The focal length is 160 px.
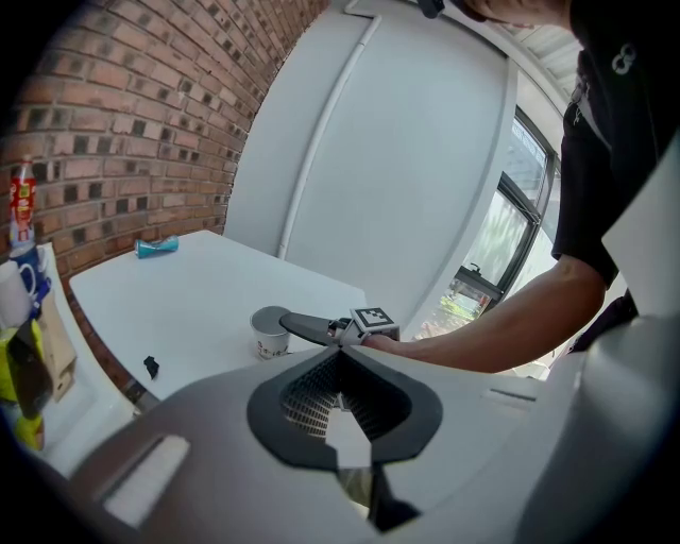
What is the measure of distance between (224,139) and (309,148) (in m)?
0.414

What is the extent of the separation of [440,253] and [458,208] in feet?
0.876

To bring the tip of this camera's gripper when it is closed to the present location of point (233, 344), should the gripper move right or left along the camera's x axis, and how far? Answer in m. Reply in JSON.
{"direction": "left", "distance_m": 0.207}

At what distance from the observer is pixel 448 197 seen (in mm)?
710

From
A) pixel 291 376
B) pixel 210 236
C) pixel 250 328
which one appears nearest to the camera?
pixel 291 376

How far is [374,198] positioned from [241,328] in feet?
2.489

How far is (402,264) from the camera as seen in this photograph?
0.851 m

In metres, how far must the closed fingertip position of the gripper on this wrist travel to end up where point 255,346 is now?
0.252

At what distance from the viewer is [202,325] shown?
250 mm

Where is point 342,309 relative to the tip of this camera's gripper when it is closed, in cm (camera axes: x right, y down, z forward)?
(-0.1, 7.5, 39.7)

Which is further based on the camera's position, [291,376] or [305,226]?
[305,226]

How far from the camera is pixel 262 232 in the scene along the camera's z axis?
83.2cm

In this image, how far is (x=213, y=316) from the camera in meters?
0.281

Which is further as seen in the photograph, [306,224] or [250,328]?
[306,224]

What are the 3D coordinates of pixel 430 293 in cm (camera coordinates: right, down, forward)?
(53.0, 14.0, 86.4)

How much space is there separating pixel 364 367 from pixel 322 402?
3.9 centimetres

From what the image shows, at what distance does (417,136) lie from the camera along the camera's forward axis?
24.44 inches

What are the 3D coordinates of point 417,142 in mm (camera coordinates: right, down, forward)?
(382, -636, 633)

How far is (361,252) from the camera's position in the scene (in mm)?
844

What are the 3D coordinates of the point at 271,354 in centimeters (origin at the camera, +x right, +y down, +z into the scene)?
(-11.8, 14.4, 24.3)

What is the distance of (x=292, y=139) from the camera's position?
660 mm

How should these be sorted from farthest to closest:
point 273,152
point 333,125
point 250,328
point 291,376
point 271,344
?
point 273,152, point 333,125, point 250,328, point 271,344, point 291,376

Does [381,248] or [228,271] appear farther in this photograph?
[381,248]

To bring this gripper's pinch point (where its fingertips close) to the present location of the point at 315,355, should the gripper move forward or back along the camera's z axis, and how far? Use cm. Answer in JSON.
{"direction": "back", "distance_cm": 1.8}

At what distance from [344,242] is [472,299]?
137.9 centimetres

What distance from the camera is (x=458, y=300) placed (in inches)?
50.50

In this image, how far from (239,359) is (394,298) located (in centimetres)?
85.3
